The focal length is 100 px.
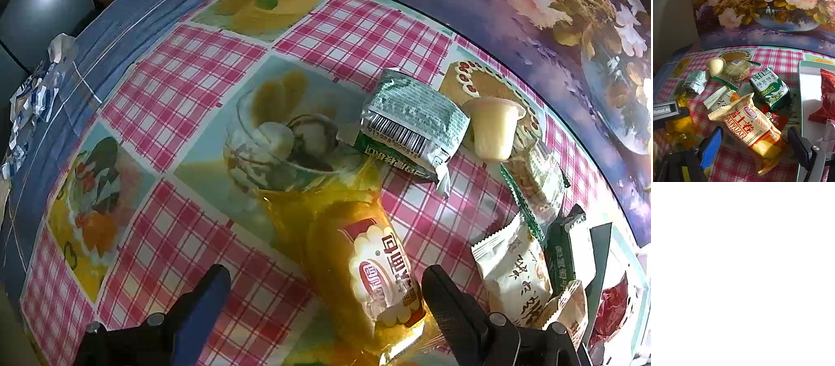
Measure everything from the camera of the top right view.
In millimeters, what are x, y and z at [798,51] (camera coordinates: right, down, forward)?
(137, -106, 215)

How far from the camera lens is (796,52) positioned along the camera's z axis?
21.5 centimetres

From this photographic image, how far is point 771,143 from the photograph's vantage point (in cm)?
9.3

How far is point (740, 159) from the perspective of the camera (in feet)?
0.390

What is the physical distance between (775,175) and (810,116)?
9.9 centimetres

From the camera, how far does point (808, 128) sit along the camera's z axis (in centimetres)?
11.4

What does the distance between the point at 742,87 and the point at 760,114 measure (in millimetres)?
95

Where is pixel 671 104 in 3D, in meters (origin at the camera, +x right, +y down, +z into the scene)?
(-0.095, 0.014, 0.103)

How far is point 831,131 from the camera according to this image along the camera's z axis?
2.86 inches

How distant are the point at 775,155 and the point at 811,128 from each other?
0.229 ft

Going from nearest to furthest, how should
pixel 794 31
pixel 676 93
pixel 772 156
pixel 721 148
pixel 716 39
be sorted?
1. pixel 772 156
2. pixel 721 148
3. pixel 794 31
4. pixel 676 93
5. pixel 716 39

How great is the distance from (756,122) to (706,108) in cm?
12.5

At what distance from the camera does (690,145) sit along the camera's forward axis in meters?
0.149

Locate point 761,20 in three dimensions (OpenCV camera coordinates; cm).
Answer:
(3.9, -18.9, 21.0)

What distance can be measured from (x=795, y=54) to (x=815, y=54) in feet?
0.200

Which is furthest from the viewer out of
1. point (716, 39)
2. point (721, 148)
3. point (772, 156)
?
point (716, 39)

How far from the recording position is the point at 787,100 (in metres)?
0.142

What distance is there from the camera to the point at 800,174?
0.260ft

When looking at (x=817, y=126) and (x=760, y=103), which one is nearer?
(x=817, y=126)

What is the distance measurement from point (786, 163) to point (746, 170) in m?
0.057

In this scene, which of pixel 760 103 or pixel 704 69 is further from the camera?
pixel 704 69

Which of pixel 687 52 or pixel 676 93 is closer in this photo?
pixel 676 93

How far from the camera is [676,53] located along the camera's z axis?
0.508 meters
